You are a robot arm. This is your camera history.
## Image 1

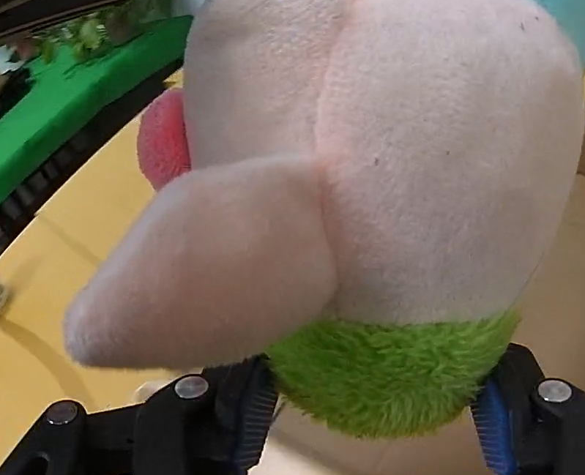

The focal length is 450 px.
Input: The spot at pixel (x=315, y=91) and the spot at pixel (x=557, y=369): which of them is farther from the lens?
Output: the spot at pixel (x=557, y=369)
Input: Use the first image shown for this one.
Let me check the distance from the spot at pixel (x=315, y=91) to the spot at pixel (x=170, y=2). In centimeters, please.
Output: 136.9cm
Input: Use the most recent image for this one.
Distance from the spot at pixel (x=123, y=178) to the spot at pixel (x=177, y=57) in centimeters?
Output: 71.3cm
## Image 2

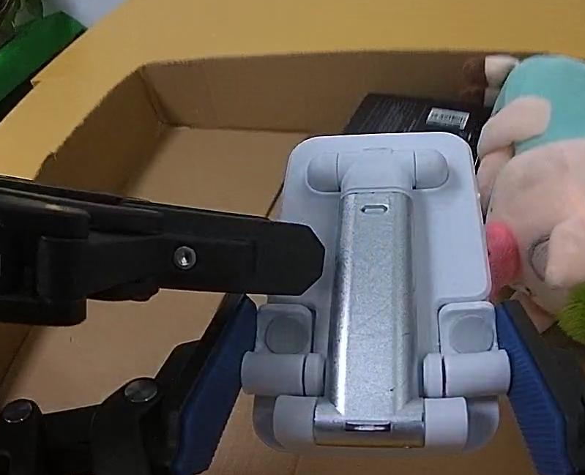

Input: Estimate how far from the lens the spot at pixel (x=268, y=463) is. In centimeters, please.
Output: 22.7cm
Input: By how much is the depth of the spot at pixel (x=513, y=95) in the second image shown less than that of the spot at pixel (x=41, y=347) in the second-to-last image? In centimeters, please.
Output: 30.1cm
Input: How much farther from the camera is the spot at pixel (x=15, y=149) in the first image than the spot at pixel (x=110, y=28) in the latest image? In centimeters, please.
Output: 24.8cm
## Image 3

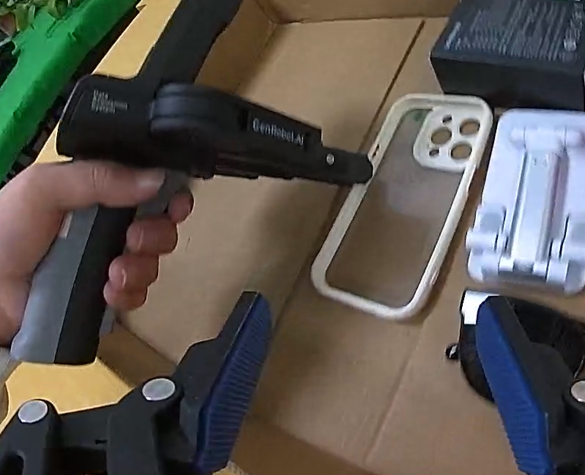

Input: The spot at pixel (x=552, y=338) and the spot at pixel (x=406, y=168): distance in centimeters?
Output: 14.5cm
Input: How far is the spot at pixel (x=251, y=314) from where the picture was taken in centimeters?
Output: 11.2cm
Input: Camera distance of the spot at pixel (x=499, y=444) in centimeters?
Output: 18.9cm
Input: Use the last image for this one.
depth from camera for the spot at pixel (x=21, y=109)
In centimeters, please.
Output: 91.4cm
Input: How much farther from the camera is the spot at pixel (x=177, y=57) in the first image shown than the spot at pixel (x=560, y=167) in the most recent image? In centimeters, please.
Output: 106.3cm
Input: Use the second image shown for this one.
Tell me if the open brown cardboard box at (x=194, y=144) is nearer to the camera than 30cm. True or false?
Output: false
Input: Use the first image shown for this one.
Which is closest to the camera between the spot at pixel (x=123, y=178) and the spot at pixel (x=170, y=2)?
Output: the spot at pixel (x=123, y=178)
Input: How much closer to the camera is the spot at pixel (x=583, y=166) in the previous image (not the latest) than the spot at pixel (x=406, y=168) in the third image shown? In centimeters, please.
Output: 10.0cm
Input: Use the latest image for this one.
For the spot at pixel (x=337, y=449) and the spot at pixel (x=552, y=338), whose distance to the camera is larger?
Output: the spot at pixel (x=337, y=449)
